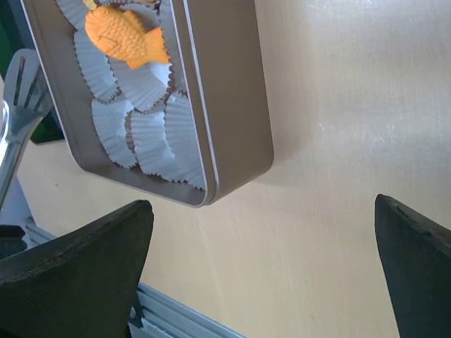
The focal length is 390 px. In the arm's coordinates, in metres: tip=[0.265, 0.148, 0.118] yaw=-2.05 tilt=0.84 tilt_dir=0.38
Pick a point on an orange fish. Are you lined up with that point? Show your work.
Orange fish: at (119, 34)
Spot straight below the gripper: (371, 145)
Error right in the image ≈ -0.174 m
Error up in the image ≈ 0.056 m
Image right, in the arm's axes = (cos(yaw), sin(yaw)) = (cos(-2.05), sin(-2.05)) = (-0.461, -0.887)
Image up, in the arm's axes = (-sin(yaw), cos(yaw)) = (0.887, -0.461)
Move = error right * image right + error up * image up = -0.174 * (-0.461, -0.887) + 0.056 * (0.887, -0.461) = (0.130, 0.129) m
Target = tip + move = (0.265, 0.148) + (0.130, 0.129) = (0.395, 0.277) m
Length of the move = sqrt(0.130^2 + 0.129^2) = 0.183 m
Lined up (within 0.02 m)? 0.183 >= 0.02, so no
